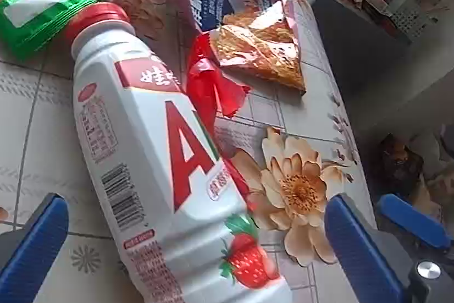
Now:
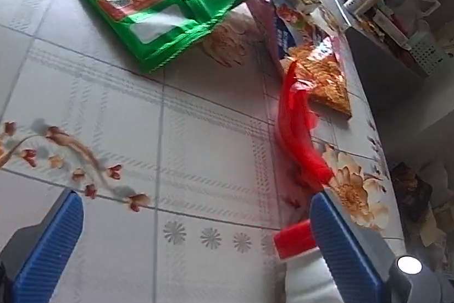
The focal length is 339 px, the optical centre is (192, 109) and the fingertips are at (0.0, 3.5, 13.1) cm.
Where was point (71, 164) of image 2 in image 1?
out of view
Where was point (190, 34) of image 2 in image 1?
[73, 10]
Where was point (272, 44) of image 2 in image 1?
[189, 11]
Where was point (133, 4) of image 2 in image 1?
out of view
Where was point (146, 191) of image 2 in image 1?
[3, 202]
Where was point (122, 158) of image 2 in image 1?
out of view
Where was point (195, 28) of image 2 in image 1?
[82, 2]
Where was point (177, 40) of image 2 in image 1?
[55, 19]
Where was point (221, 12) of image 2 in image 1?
out of view
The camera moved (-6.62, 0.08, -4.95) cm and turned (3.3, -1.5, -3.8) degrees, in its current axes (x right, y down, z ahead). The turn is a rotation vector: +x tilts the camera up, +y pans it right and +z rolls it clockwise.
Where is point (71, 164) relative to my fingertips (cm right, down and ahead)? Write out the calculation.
In image 1: out of view, so can't triangulate
Depth ≈ 17.8 cm
Right of the camera ≈ -6.7 cm
Down from the camera ≈ 3.1 cm
From the fingertips = (right, down, depth) - fingertips = (-6.7, 3.1, 17.8) - (0.0, 3.5, 13.1) = (-6.7, -0.4, 4.7) cm
Would the fingertips close on that exact spot? no
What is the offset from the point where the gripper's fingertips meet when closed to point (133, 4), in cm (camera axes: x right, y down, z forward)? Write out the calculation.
In image 1: out of view, so can't triangulate
Depth ≈ 25.4 cm
Right of the camera ≈ -4.6 cm
Down from the camera ≈ -8.2 cm
From the fingertips = (right, down, depth) - fingertips = (-4.6, -8.2, 25.4) - (0.0, 3.5, 13.1) = (-4.6, -11.7, 12.3) cm
Would the fingertips close on that exact spot? no
